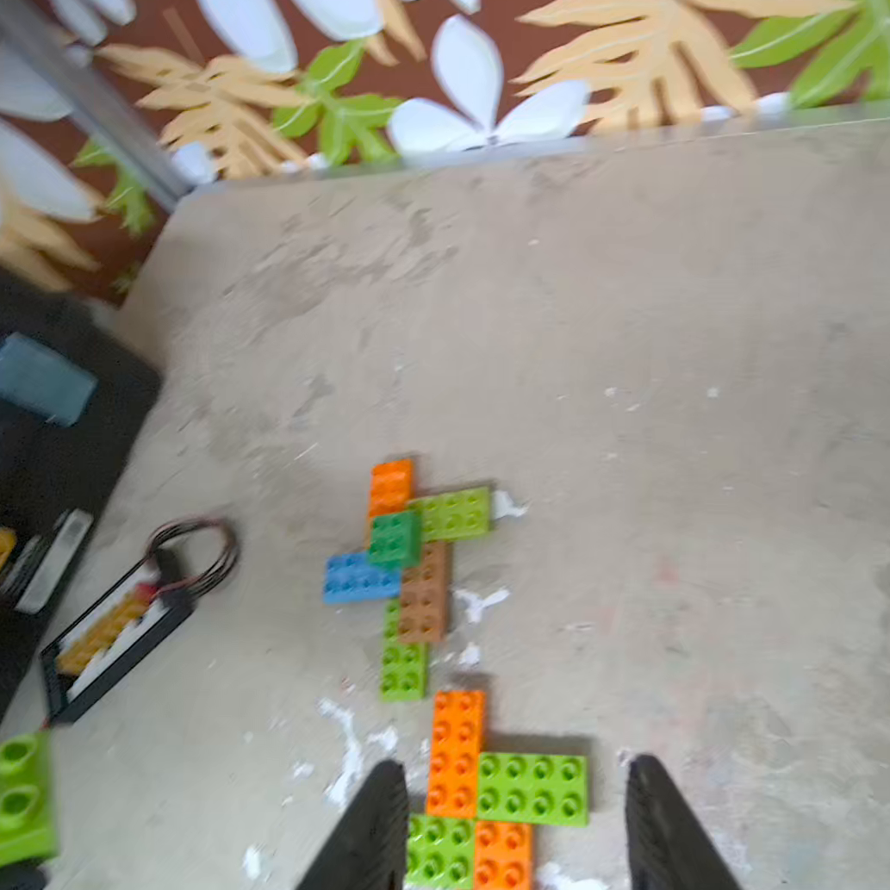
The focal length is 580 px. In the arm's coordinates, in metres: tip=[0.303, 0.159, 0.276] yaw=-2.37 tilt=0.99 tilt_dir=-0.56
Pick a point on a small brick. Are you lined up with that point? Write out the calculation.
Small brick: at (534, 787)
Going straight down, the gripper lands at: (682, 790)
Gap right in the image ≈ -0.078 m
Gap up in the image ≈ 0.002 m
Image right, in the arm's axes = (cos(yaw), sin(yaw)) = (cos(-2.37), sin(-2.37)) = (-0.717, -0.697)
Image up, in the arm's axes = (-sin(yaw), cos(yaw)) = (0.697, -0.717)
Move = gap right × image right + gap up × image up = -0.078 × (-0.717, -0.697) + 0.002 × (0.697, -0.717) = (0.057, 0.053) m
Goal = tip + move = (0.303, 0.159) + (0.057, 0.053) = (0.360, 0.212) m
Length of the move = √(0.057² + 0.053²) = 0.078 m
Lined up (within 0.02 m)? 0.078 ≥ 0.02, so no
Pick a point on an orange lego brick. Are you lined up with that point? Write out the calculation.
Orange lego brick: at (459, 708)
Going straight down, the gripper lands at: (682, 790)
Gap right in the image ≈ -0.125 m
Gap up in the image ≈ 0.041 m
Image right, in the arm's axes = (cos(yaw), sin(yaw)) = (cos(-2.37), sin(-2.37)) = (-0.717, -0.697)
Image up, in the arm's axes = (-sin(yaw), cos(yaw)) = (0.697, -0.717)
Move = gap right × image right + gap up × image up = -0.125 × (-0.717, -0.697) + 0.041 × (0.697, -0.717) = (0.118, 0.058) m
Goal = tip + move = (0.303, 0.159) + (0.118, 0.058) = (0.421, 0.217) m
Length of the move = √(0.118² + 0.058²) = 0.131 m
Lined up (within 0.02 m)? 0.131 ≥ 0.02, so no
